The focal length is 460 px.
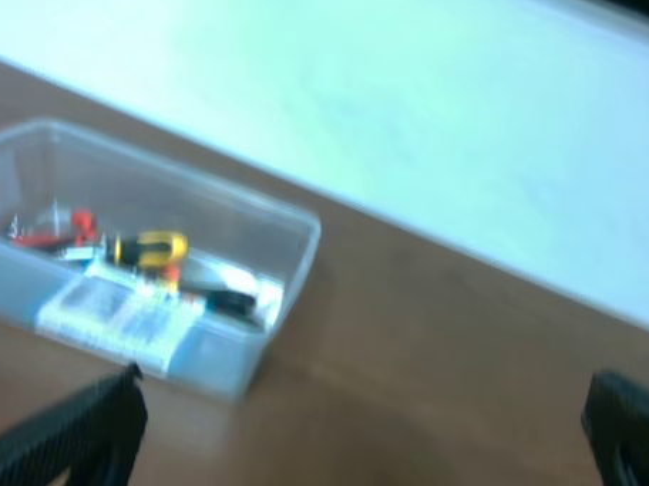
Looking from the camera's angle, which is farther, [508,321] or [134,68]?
[134,68]

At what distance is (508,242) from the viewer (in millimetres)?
691

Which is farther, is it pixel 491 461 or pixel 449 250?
pixel 449 250

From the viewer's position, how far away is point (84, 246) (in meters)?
0.475

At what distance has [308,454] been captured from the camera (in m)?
0.387

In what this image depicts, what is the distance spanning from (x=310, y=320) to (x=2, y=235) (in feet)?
1.038

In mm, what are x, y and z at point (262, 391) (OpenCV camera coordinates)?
(-55, 135, 425)

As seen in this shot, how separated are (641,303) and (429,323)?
380 millimetres

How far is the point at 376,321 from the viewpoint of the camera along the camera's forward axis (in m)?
0.542

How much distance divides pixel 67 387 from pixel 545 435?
0.452 m

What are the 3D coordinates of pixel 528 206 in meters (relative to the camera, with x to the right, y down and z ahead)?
(0.299, -0.053, 0.654)

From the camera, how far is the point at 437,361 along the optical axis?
515mm

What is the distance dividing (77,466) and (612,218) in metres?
0.712

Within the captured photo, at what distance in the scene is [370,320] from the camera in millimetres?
542

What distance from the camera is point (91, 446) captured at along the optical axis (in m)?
0.081

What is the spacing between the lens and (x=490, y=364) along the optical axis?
0.534 meters

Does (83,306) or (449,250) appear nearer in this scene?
(83,306)
